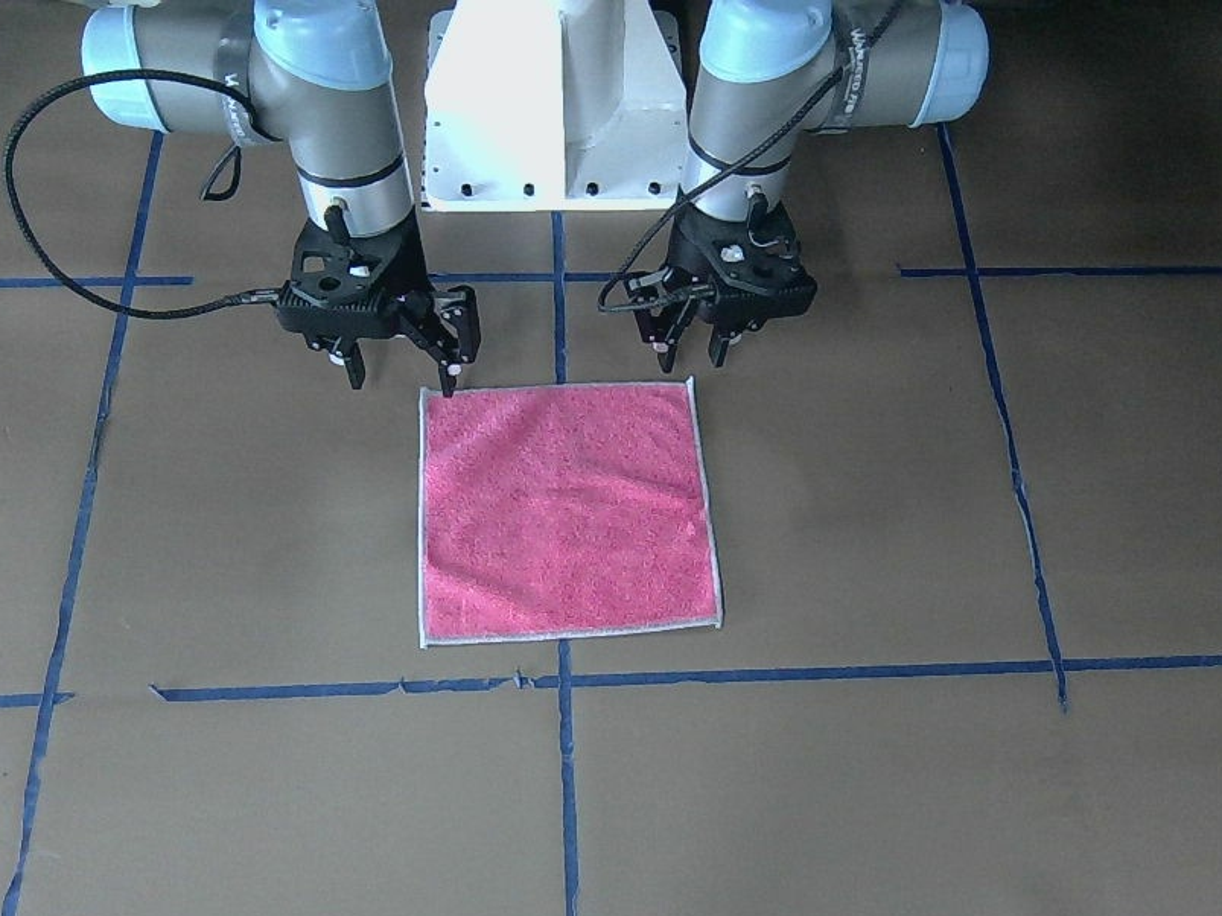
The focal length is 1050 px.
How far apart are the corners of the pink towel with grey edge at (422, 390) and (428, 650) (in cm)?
24.0
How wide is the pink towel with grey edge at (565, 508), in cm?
24.5
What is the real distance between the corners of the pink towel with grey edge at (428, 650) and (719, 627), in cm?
23.5
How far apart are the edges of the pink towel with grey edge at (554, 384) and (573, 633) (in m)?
0.23
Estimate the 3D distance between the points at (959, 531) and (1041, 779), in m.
0.22
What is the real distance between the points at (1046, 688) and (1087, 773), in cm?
7.3
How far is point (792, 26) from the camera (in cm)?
63.7
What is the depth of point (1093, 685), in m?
0.85
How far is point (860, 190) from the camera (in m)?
1.06
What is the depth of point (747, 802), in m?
0.80
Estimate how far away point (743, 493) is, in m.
0.91
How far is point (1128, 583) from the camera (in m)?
0.89
